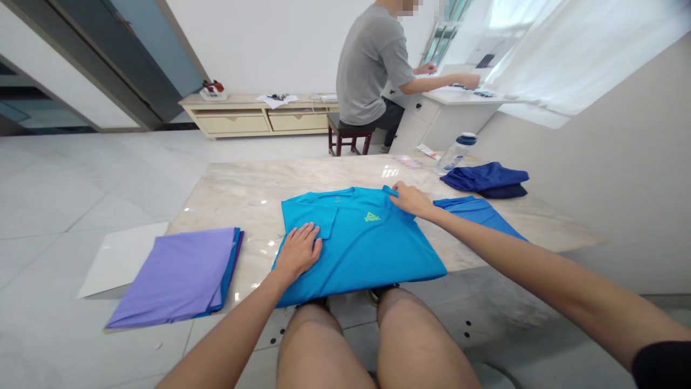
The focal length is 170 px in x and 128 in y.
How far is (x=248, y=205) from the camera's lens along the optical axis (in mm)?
574

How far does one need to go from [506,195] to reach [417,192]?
1.637 feet

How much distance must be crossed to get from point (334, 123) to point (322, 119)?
0.56m

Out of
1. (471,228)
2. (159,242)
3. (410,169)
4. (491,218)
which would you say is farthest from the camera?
(410,169)

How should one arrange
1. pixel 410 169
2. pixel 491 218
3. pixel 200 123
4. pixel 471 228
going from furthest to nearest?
pixel 200 123 → pixel 410 169 → pixel 491 218 → pixel 471 228

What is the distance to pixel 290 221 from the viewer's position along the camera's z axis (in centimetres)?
52.6

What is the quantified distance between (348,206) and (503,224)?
49.9cm

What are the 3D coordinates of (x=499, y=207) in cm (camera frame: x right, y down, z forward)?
(57.2, 5.8, 61.2)

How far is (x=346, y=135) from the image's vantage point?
1399 millimetres

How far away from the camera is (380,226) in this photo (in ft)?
1.72

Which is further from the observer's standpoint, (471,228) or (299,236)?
(299,236)

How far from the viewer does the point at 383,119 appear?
45.54 inches

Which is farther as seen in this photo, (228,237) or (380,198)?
(380,198)

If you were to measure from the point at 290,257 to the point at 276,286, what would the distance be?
8.3 cm

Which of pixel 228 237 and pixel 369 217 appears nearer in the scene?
pixel 228 237

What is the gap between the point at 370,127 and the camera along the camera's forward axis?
1.19 meters

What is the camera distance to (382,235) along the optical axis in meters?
0.49

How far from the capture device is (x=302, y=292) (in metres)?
0.38

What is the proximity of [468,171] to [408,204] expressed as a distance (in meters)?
0.49

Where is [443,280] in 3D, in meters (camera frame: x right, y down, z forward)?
(0.496, 0.561, 0.829)

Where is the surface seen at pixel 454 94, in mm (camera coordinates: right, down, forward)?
(595, -709, 891)

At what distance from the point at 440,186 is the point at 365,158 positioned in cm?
38.5

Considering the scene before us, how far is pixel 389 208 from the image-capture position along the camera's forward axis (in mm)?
586
